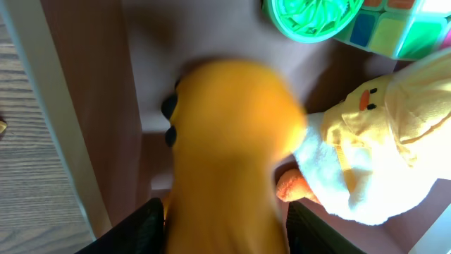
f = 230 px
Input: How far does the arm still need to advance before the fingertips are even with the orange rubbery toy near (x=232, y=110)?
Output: Approx. 22 mm.
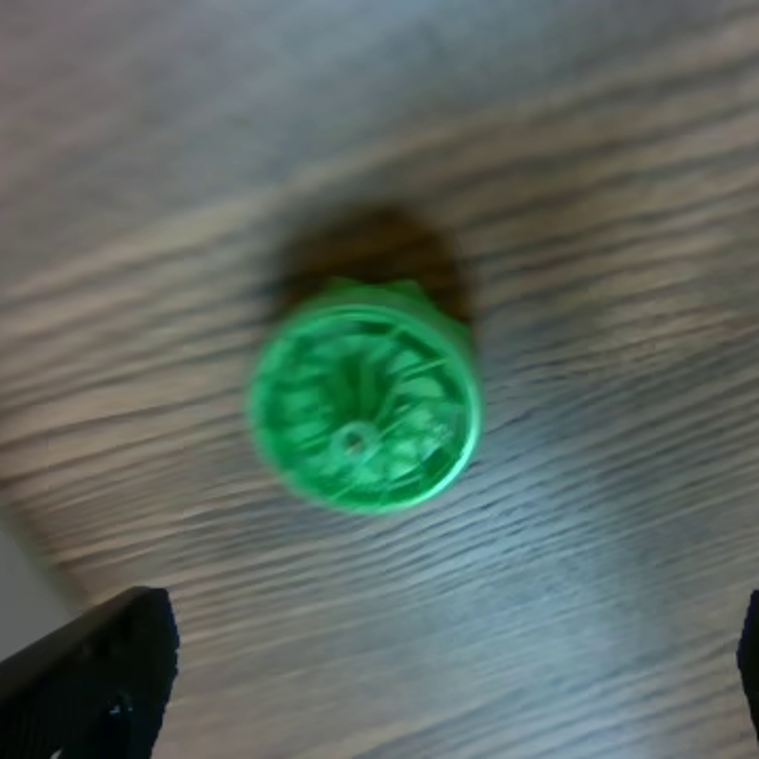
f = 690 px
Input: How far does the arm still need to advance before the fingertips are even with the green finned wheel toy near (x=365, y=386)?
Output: Approx. 59 mm.
